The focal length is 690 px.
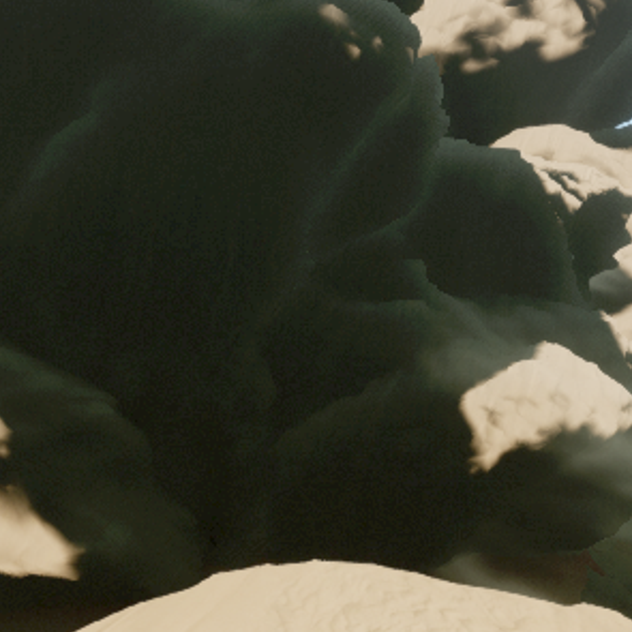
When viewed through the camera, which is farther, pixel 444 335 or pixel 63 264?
pixel 444 335

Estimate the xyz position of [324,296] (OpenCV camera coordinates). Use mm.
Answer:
(519, -810, 38937)

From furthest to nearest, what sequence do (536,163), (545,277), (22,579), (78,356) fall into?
1. (536,163)
2. (545,277)
3. (78,356)
4. (22,579)

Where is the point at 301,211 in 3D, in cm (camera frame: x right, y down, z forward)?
(-67, -468, 3348)

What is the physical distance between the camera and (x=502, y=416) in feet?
91.3

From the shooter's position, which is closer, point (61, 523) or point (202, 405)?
point (61, 523)

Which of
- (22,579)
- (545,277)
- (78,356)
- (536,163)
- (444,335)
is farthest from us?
(536,163)

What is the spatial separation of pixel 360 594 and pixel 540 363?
23175mm

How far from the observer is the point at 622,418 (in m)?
29.0

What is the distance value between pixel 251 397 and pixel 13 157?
16.6 meters

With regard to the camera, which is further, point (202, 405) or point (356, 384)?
point (356, 384)

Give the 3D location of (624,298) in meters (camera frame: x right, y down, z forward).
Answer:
(34.97, -1.45, 77.95)

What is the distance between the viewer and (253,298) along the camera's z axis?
1332 inches

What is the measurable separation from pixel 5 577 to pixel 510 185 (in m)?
39.9

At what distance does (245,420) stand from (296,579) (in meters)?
23.4

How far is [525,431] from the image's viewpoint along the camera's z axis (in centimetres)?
2736

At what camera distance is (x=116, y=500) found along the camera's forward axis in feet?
84.9

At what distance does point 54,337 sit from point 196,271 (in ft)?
23.1

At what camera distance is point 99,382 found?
102ft

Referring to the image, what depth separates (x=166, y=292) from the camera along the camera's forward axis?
33197 millimetres

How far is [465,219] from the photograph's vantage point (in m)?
44.4

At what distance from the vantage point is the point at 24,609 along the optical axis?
2252 centimetres

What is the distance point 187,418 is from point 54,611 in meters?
10.8
